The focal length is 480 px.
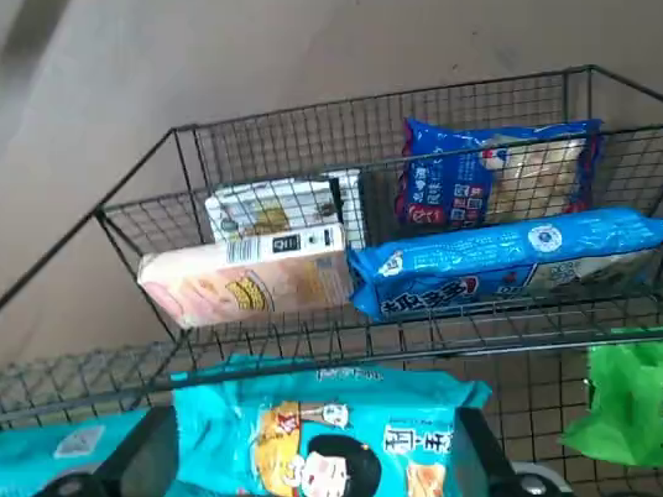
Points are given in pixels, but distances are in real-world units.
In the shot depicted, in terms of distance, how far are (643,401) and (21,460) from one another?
23.3 centimetres

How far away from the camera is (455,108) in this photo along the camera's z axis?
49.6 centimetres

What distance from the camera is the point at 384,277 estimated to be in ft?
1.106

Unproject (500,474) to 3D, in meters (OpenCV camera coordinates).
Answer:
(0.036, 0.048, 0.101)

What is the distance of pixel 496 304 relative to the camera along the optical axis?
368 mm

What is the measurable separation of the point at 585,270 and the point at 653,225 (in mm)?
53

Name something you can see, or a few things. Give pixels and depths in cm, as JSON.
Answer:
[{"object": "green bag", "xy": [659, 409], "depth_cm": 15.5}, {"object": "pink-white pack", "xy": [245, 286], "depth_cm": 36.8}]

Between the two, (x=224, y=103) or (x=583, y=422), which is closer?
(x=583, y=422)

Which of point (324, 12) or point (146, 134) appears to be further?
point (146, 134)

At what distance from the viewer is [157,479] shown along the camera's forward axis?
0.412 ft

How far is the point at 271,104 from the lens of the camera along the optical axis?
0.511m

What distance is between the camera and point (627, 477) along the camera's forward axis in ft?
1.798

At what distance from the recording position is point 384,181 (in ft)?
1.709

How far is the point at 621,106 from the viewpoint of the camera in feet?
1.578

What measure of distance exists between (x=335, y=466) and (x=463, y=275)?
0.193 m

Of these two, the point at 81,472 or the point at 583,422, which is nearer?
the point at 81,472

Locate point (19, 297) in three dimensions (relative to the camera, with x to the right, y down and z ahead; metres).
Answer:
(-0.388, 0.061, 0.603)

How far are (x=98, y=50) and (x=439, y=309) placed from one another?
442 millimetres
